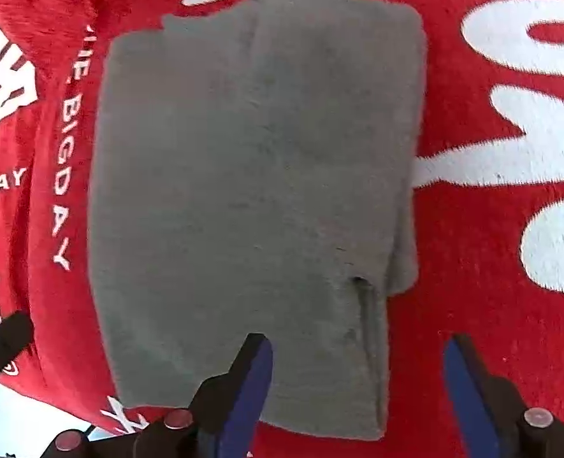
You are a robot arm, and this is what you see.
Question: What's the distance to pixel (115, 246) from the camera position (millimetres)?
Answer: Approx. 254 mm

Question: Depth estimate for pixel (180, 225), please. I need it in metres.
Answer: Approx. 0.230 m

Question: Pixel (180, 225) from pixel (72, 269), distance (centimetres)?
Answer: Approx. 21.2 cm

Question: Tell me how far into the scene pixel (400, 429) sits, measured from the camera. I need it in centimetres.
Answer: Approx. 21.8 cm

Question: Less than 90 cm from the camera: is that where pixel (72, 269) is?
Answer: Yep

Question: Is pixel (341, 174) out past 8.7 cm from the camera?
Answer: Yep

